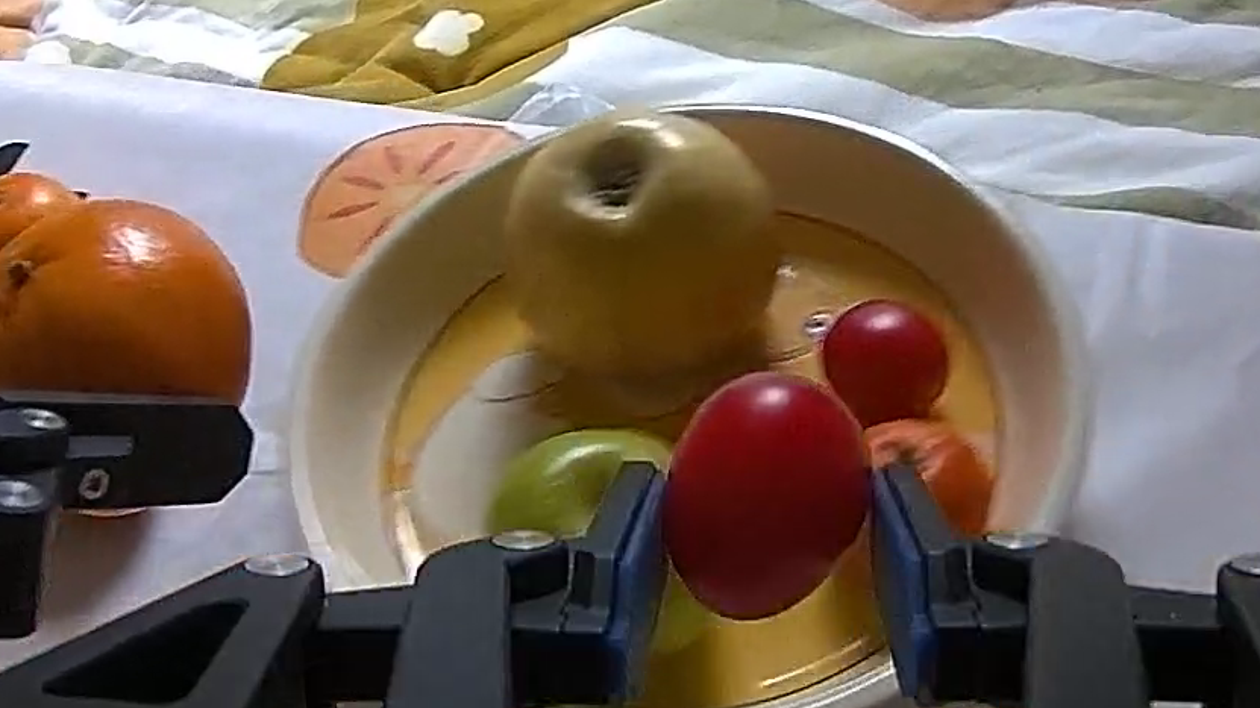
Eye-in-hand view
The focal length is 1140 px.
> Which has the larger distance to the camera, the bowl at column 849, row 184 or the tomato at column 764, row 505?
The bowl.
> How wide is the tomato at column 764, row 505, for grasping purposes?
2.4 centimeters.
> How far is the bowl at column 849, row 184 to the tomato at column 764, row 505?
20.5 centimeters.
